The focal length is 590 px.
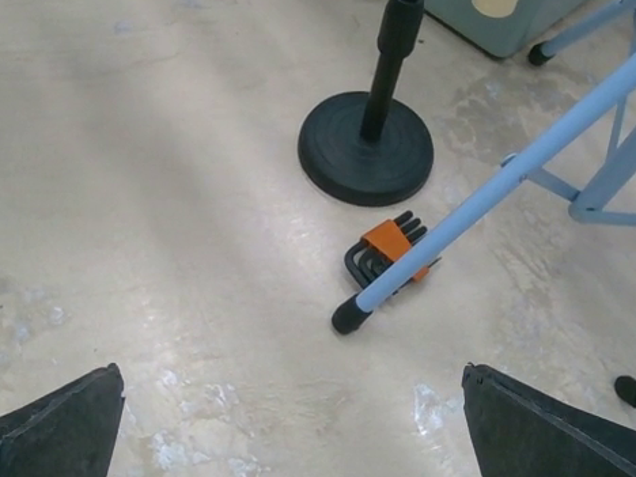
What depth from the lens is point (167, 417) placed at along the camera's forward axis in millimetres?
360

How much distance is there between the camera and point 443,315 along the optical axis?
16.45 inches

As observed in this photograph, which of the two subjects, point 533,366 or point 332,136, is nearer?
point 533,366

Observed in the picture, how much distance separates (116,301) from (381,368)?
7.23 inches

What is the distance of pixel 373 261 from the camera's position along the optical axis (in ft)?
1.366

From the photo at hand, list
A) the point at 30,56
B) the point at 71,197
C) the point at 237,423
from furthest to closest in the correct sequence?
the point at 30,56
the point at 71,197
the point at 237,423

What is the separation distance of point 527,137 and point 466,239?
0.419 ft

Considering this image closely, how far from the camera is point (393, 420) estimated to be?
0.376 metres

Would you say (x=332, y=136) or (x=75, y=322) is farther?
(x=332, y=136)

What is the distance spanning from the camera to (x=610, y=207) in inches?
19.17

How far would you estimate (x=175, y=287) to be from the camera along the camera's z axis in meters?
0.406

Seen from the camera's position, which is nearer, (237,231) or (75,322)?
(75,322)

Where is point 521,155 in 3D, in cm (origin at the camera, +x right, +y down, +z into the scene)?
(10.6, -4.4, 31.3)

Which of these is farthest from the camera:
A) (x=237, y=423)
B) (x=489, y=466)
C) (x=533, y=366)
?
(x=533, y=366)

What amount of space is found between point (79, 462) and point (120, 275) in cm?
30.5

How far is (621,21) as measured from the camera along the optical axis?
2.018 ft

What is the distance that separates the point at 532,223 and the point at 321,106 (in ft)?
0.633

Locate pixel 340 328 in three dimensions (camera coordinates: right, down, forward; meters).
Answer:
(0.014, 0.060, 0.394)

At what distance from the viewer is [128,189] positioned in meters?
0.442

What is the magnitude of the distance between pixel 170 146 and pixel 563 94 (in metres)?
0.358

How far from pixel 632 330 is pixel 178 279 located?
327mm

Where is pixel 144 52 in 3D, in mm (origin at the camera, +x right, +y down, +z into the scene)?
(-154, -165, 516)

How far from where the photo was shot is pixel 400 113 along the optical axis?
48.9 cm
